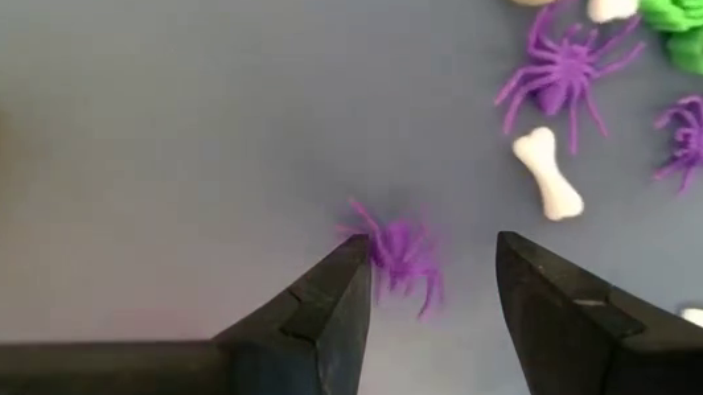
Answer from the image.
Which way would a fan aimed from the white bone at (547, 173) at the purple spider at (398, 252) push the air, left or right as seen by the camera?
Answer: left
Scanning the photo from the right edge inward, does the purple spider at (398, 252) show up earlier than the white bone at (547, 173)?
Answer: no
